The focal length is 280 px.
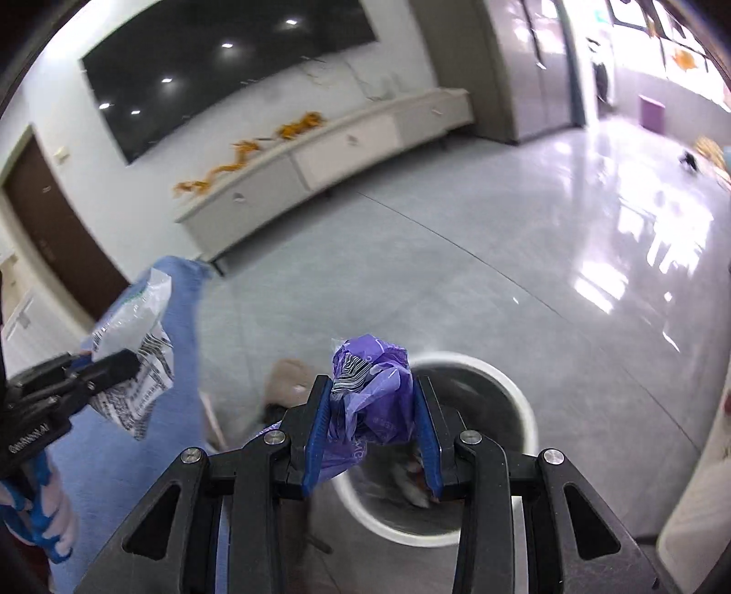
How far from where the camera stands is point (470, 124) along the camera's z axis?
1.507 metres

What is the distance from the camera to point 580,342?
0.543m

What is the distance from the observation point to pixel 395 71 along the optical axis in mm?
1320

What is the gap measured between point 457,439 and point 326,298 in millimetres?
874

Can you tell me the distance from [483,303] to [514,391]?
46.0cm

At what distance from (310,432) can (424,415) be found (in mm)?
40

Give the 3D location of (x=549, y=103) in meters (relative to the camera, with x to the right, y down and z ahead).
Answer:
(1.198, -1.408, 1.218)

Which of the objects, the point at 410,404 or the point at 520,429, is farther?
the point at 520,429

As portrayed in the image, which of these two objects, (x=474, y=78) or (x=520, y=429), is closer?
(x=520, y=429)

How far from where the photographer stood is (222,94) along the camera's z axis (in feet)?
3.148

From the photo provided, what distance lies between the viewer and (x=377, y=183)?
4.735 feet

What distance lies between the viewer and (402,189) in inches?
51.27

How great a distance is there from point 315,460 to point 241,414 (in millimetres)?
783

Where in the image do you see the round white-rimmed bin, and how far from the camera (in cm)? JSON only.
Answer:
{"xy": [511, 389], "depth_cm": 29.8}

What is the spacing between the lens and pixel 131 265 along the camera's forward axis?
1.241 meters

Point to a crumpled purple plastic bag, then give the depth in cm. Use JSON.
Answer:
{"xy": [374, 393], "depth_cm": 10.1}

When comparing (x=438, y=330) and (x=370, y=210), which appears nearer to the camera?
(x=438, y=330)

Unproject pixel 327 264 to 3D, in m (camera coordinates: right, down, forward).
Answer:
(-0.169, -0.180, 1.058)

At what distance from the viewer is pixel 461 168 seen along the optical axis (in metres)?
1.307
